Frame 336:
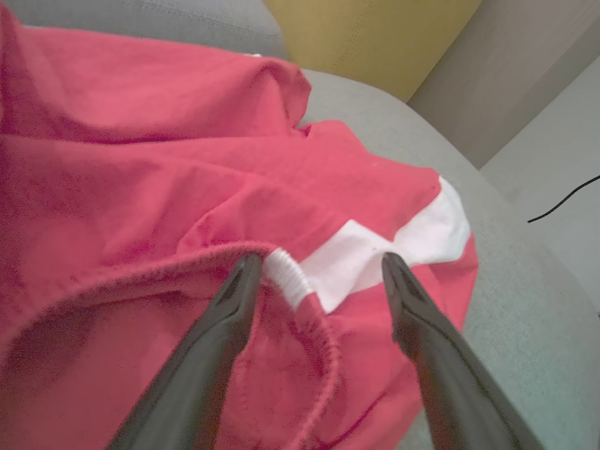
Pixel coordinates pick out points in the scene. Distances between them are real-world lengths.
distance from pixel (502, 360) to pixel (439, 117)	628 millimeters.
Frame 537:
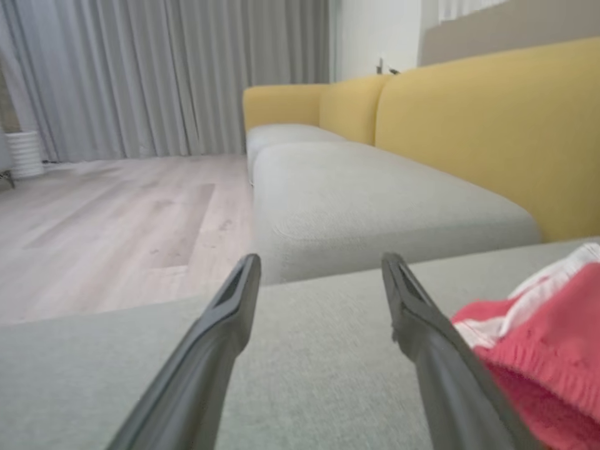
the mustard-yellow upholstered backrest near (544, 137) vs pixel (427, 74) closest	The mustard-yellow upholstered backrest near (544, 137).
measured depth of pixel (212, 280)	1036 millimeters.
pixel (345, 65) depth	2827 millimeters.
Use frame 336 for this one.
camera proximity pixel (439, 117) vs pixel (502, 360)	Pixel (502, 360).
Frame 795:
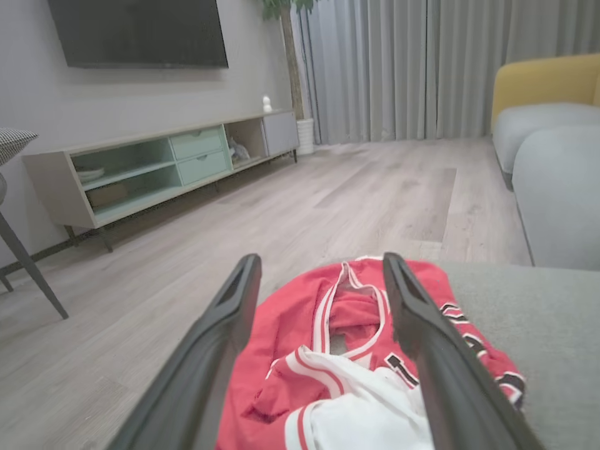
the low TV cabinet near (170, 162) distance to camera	1846 millimeters.
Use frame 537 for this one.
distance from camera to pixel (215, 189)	2093 millimeters.
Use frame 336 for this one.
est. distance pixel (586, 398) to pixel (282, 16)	660 millimeters.
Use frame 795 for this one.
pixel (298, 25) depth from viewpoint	3583 millimeters.
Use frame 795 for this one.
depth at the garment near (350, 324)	275 millimeters.
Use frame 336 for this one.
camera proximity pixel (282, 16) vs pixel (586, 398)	Pixel (586, 398).
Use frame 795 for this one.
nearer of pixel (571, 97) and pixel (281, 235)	Pixel (281, 235).
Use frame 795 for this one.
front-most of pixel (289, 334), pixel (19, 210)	Pixel (289, 334).
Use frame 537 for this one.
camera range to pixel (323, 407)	172 millimeters.
